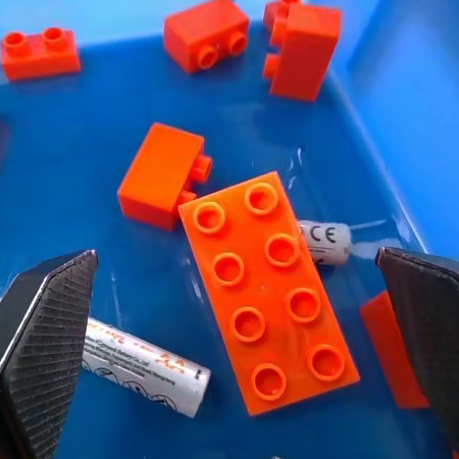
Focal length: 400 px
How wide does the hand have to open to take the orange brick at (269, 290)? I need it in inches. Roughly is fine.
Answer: 1 inch
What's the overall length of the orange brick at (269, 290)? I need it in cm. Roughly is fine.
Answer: 6 centimeters
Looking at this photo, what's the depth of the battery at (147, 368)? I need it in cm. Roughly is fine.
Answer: 10 centimeters
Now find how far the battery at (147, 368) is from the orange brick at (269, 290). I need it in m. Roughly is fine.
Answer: 0.04 meters
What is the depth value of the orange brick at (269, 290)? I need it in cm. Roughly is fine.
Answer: 11 centimeters
